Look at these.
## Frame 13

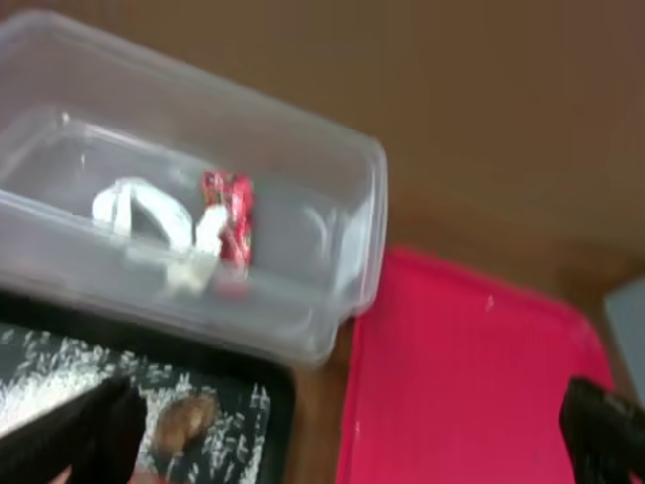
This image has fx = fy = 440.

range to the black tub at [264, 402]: 33cm
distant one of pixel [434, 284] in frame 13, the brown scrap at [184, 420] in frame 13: pixel [434, 284] in frame 13
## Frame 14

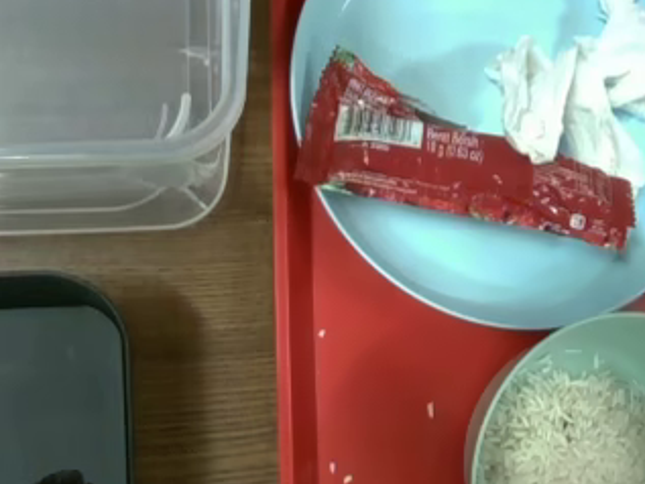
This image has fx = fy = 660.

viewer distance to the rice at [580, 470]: 25cm
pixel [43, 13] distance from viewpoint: 27cm
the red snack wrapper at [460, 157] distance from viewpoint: 24cm
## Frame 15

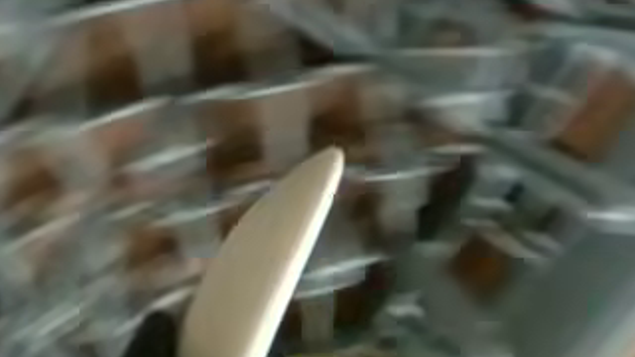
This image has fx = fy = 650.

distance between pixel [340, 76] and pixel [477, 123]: 5cm
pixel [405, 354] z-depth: 26cm
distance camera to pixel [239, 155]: 24cm
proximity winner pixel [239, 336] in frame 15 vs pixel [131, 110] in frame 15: pixel [239, 336] in frame 15
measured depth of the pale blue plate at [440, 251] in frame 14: 26cm
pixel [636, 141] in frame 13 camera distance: 47cm
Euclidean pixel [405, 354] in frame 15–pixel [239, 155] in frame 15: 10cm
